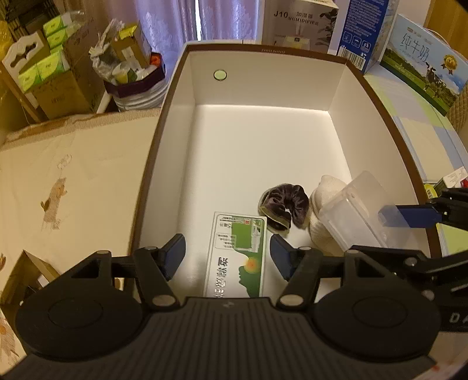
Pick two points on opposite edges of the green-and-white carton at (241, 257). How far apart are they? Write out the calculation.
True span ≈ 5.3 cm
Edge pixels: (208, 254), (263, 259)
Apparent span = √((263 − 208)² + (259 − 254)²) = 55 px
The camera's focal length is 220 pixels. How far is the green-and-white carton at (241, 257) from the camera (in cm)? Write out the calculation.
Depth = focal length × true span / apparent span = 220 × 5.3 / 55 = 21.2 cm
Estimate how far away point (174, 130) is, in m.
0.22
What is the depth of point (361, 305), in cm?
5.0
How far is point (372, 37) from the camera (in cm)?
34.1
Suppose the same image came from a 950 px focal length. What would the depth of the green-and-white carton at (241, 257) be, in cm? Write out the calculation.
Depth = focal length × true span / apparent span = 950 × 5.3 / 55 = 91.5 cm
